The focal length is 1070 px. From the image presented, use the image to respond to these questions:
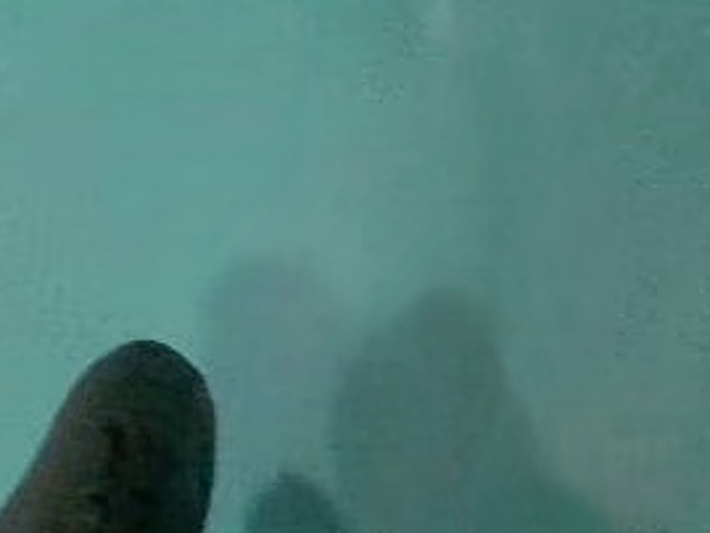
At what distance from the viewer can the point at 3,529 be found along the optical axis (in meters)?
0.070

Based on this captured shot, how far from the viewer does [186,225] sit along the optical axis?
13.3cm

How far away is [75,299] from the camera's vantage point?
0.461 ft

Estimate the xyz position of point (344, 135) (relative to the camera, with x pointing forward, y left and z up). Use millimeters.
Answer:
(120, 1, 14)

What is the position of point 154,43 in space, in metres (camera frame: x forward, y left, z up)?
(0.145, 0.027, 0.030)

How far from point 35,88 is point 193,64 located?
0.034 meters

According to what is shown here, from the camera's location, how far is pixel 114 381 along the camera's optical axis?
8.3 cm

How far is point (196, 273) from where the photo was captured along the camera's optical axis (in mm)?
129

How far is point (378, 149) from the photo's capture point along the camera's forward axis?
116 millimetres

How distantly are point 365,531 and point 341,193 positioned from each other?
38mm

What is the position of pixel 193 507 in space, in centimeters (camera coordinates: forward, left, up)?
(7.7, 1.2, -1.8)

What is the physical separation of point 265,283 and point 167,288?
0.016 meters

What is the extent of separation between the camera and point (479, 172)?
0.103 m

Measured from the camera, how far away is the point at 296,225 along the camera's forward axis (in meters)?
0.121

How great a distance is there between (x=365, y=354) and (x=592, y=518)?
0.138 feet

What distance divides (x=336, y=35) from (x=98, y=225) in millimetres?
43

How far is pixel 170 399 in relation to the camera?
83mm
